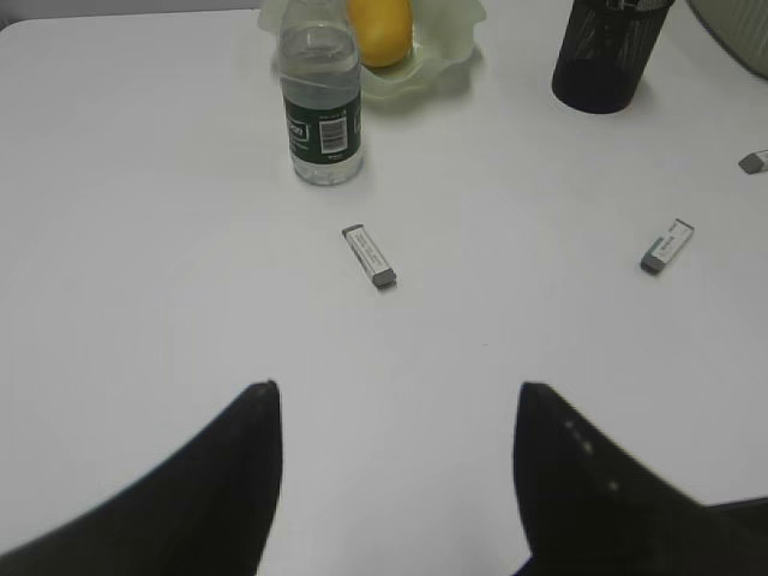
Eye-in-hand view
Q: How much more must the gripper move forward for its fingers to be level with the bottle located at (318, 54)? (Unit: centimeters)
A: approximately 32.7 centimeters
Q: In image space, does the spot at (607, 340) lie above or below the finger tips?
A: above
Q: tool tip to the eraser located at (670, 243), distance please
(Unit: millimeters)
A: approximately 387 millimeters
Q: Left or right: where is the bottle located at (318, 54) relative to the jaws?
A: left
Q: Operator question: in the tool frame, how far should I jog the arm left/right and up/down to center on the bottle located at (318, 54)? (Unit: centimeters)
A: left: 4.9 centimeters, up: 6.3 centimeters
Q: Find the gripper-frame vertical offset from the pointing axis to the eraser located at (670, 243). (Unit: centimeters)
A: down: 6.9 centimeters
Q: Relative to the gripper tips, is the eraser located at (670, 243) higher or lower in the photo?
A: higher
